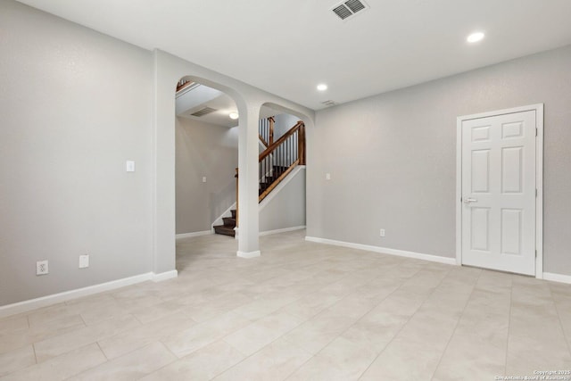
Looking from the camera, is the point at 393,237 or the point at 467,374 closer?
the point at 467,374

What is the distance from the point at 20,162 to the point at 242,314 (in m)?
2.34

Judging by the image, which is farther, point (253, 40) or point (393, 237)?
point (393, 237)

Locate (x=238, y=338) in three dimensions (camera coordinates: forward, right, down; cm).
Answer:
(187, -33, 104)

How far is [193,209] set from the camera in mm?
6105

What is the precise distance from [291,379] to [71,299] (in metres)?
2.37

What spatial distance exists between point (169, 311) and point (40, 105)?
220 cm

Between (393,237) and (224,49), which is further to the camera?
(393,237)

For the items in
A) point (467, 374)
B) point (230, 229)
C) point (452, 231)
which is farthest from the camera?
point (230, 229)

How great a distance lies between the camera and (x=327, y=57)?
3250 mm

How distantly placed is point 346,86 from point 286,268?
2867mm

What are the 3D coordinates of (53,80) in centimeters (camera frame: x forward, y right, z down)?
(251, -218, -103)

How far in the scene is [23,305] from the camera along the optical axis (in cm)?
233

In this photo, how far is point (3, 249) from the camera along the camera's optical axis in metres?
2.26

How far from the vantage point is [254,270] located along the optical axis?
3.48 m

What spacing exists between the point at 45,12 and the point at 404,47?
3603 millimetres

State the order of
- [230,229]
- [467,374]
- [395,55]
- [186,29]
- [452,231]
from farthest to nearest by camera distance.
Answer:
[230,229]
[452,231]
[395,55]
[186,29]
[467,374]

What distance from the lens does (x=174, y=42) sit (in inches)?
115

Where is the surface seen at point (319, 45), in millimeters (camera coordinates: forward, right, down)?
(2979, 383, -1621)

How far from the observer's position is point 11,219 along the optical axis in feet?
7.52

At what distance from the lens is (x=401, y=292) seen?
8.99 ft

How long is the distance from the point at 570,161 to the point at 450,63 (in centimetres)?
173

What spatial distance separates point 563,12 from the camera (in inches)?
95.3
